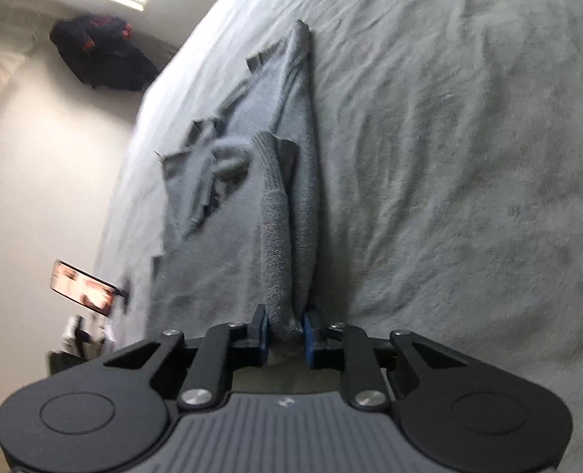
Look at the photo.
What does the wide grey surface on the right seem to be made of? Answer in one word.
Fabric
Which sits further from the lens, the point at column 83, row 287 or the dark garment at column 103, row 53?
the dark garment
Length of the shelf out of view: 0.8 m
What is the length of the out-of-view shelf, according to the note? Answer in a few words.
0.8 m
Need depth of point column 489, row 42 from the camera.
approx. 109 mm
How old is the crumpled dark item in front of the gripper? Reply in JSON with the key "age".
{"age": "can't tell from the photo"}
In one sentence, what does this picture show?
A black gripper in the foreground is at a crumpled dark grey piece of fabric lying on a grey cloth-covered surface, with a blurry background at the left.
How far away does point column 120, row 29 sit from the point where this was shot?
approx. 1680 mm
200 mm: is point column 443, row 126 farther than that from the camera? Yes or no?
no
